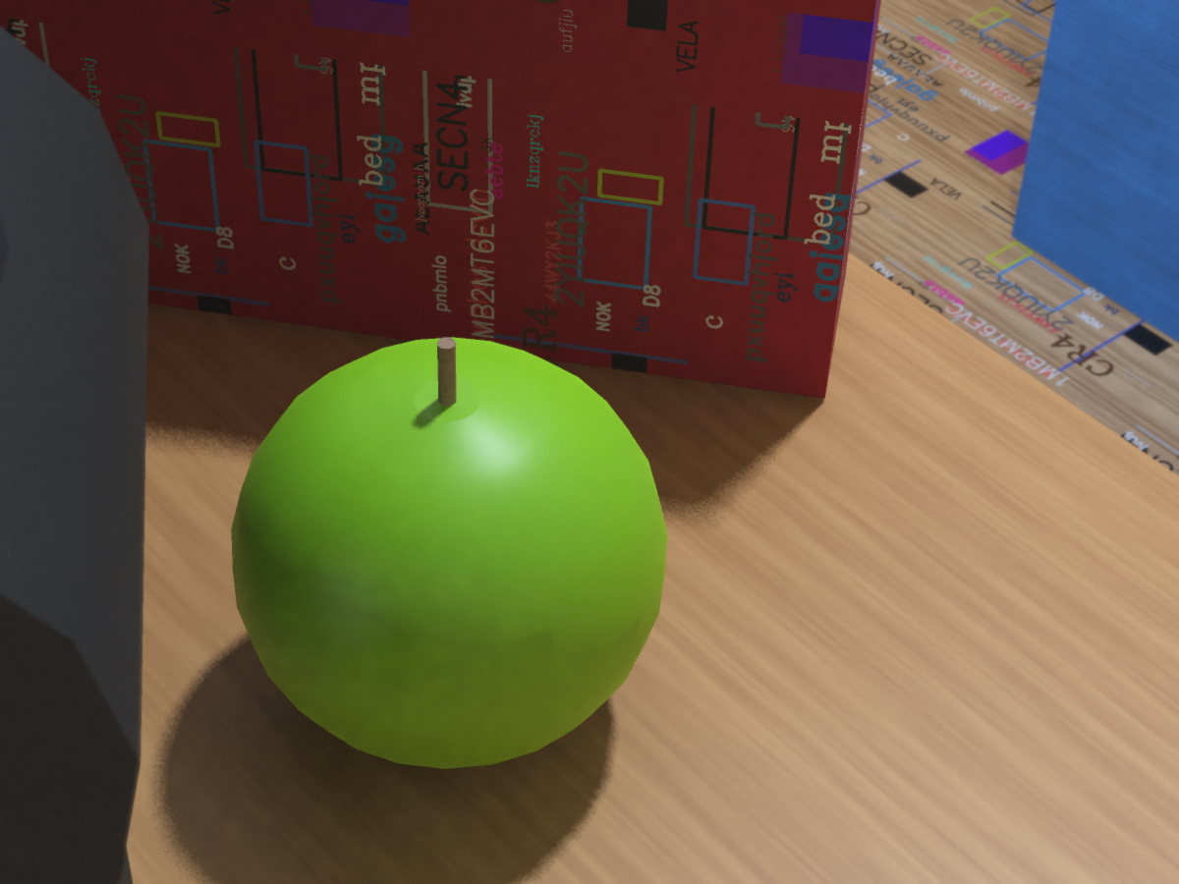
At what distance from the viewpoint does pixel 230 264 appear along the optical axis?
40.8cm

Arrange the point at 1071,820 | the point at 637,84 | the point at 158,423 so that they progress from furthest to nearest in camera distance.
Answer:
the point at 158,423 > the point at 637,84 > the point at 1071,820

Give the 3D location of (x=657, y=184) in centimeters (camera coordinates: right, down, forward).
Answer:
(1.1, -4.3, 37.9)

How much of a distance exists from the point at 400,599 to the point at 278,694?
0.056m

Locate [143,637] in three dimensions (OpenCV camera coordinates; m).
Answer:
(-0.070, 0.031, 0.356)

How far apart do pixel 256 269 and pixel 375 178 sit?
33 millimetres

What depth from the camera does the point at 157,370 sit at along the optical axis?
40.4 cm

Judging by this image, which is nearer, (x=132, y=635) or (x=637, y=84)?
(x=132, y=635)

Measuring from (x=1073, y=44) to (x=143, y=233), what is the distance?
172.7 centimetres

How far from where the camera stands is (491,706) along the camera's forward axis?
0.307 meters

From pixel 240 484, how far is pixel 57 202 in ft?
0.697

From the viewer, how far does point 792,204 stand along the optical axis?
0.376 m

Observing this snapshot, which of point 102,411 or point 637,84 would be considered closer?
point 102,411

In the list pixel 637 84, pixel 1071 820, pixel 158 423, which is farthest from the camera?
pixel 158 423

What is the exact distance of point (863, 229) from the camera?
1.998 metres

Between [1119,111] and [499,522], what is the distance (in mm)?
1614

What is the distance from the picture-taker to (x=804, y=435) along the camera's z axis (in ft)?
1.299

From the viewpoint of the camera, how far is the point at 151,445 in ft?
1.278

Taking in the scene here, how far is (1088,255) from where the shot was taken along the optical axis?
6.317ft

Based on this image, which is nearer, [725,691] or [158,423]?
[725,691]

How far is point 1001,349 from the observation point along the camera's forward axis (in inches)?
73.92

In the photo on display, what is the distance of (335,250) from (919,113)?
5.890 feet

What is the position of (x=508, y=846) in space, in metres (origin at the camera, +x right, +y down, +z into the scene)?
(-0.012, 0.059, 0.327)
